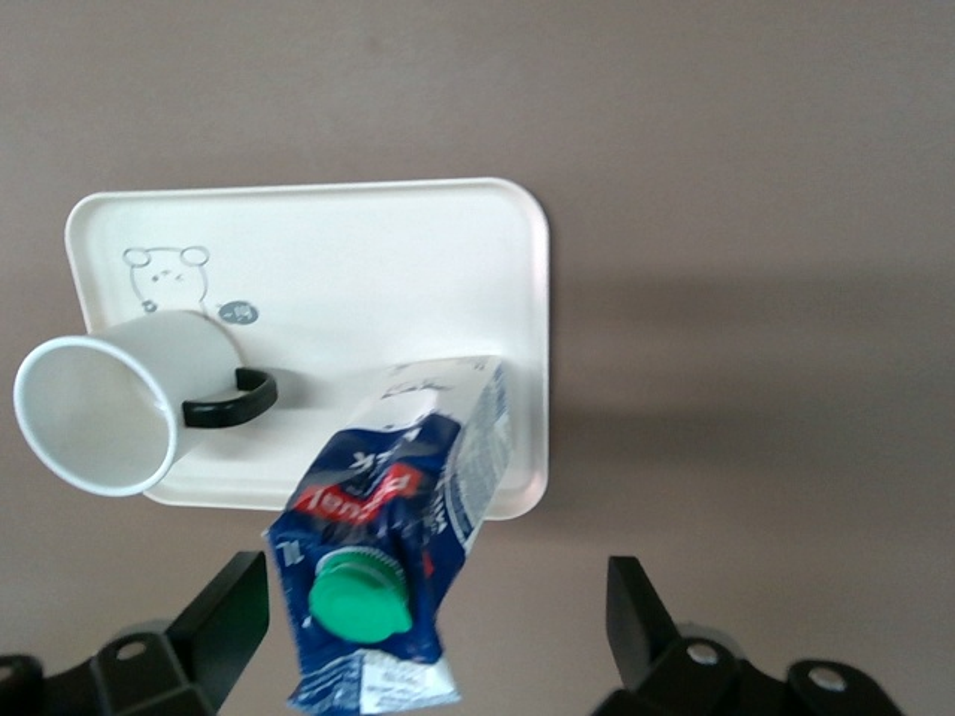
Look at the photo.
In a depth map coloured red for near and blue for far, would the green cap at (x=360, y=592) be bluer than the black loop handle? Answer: No
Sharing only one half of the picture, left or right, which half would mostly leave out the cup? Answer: Right
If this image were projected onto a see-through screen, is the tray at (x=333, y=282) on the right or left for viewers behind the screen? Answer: Right
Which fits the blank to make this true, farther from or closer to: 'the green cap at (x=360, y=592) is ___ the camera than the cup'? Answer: Closer to
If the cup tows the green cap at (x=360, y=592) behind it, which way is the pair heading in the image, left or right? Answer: Left
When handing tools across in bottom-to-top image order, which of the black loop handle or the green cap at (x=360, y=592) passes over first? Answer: The green cap
